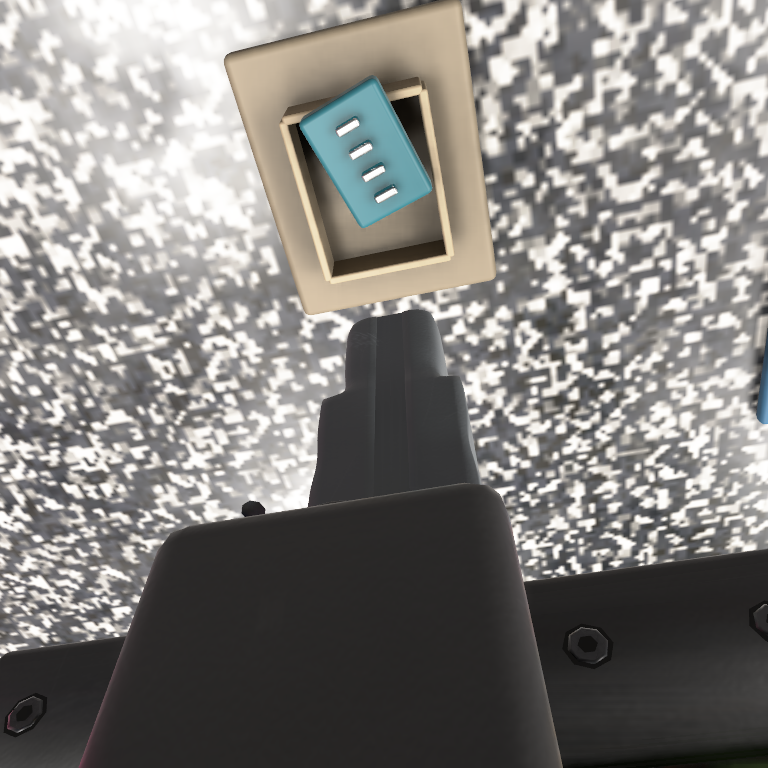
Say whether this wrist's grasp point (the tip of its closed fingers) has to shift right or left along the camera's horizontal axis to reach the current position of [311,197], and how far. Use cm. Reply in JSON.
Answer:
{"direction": "left", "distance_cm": 3.0}

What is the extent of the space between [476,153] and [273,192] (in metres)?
0.075

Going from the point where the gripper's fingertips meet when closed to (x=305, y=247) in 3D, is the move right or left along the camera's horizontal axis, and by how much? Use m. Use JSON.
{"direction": "left", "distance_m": 0.034}

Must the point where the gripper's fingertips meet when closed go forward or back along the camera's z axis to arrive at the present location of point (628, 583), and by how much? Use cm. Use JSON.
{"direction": "back", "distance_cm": 8.9}

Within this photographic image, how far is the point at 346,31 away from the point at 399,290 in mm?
94

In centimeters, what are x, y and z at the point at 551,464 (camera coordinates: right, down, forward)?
(8.3, 4.0, 32.5)

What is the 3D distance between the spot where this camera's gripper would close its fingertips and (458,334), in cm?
12.9

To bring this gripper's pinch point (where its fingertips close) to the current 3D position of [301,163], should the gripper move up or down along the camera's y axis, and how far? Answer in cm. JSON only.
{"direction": "up", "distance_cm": 7.0}

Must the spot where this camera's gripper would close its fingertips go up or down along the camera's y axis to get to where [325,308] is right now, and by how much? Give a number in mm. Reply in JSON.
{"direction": "up", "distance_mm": 26}

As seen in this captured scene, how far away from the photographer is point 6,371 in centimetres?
29.4

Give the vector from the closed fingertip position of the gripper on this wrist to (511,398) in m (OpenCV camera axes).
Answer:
(0.055, 0.012, 0.144)

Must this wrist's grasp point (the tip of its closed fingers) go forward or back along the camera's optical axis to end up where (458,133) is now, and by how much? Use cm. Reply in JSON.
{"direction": "forward", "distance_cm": 6.9}

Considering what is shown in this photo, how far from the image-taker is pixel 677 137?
236 millimetres

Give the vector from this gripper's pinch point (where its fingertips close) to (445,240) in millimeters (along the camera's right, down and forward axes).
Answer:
(18, -46, 76)

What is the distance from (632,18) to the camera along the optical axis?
0.214 meters

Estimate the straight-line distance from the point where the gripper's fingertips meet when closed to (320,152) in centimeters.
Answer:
8.8

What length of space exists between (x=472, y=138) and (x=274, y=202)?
0.075m

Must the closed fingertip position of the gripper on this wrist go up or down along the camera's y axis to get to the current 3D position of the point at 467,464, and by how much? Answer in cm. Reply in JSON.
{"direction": "down", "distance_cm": 1.8}

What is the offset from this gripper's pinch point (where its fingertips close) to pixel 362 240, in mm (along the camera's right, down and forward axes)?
(-12, -50, 92)

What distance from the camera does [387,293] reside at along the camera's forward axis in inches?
10.34
